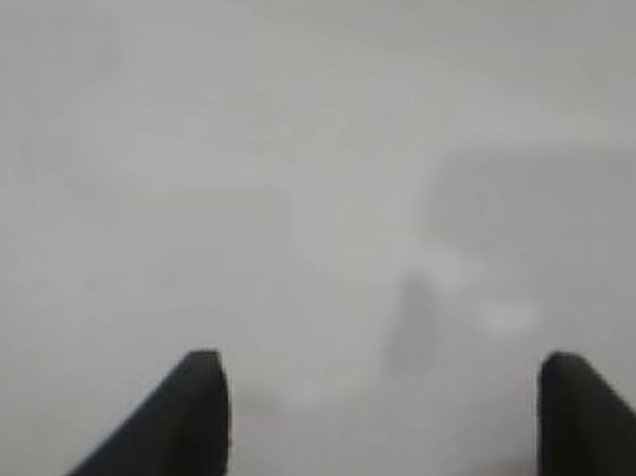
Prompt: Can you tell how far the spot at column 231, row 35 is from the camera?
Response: Around 0.282 meters.

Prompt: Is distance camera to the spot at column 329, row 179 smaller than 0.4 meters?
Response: yes

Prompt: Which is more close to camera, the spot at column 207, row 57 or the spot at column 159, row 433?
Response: The spot at column 159, row 433.

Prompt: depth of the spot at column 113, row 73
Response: The spot at column 113, row 73 sits about 0.291 meters away.

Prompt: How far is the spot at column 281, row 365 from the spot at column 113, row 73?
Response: Approximately 0.095 meters.

